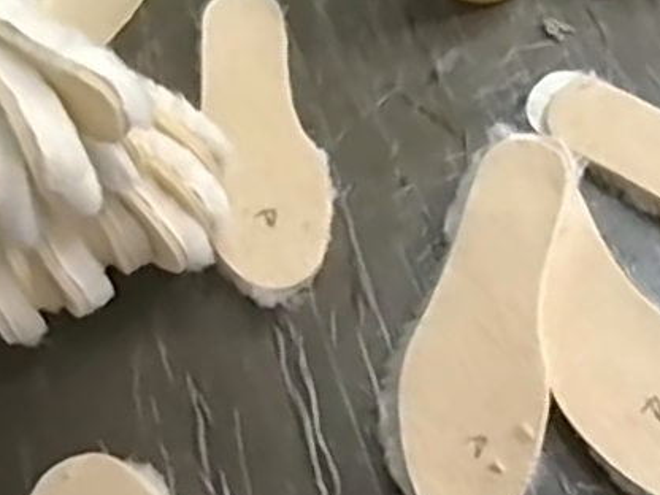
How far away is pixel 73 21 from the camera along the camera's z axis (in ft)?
2.03

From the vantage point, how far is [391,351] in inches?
23.15

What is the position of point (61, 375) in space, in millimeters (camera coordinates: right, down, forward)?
(-176, 84, 611)

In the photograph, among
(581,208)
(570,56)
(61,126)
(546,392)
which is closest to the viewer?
(61,126)

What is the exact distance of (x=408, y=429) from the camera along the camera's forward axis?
21.48 inches

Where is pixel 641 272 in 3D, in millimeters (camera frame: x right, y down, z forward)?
(212, 17, 594)

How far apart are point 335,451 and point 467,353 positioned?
103mm

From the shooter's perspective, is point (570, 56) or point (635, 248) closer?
point (635, 248)

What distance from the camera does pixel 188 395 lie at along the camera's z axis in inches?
23.43

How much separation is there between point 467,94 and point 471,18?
7.3 cm

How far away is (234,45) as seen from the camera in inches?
26.94

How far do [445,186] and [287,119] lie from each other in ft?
0.40

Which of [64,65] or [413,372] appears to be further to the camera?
[413,372]

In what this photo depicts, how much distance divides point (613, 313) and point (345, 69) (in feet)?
0.92

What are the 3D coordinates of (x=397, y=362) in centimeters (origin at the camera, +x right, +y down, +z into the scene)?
(4.4, 7.4, 57.8)

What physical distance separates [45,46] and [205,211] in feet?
0.52

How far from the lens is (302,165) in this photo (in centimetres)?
63.9

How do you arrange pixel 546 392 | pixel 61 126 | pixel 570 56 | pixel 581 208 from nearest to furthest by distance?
1. pixel 61 126
2. pixel 546 392
3. pixel 581 208
4. pixel 570 56

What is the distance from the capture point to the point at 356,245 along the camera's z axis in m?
0.62

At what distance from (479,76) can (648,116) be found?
0.13 metres

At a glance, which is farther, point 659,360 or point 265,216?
point 265,216

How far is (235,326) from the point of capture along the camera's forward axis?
2.002 ft

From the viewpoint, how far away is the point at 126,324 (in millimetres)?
620
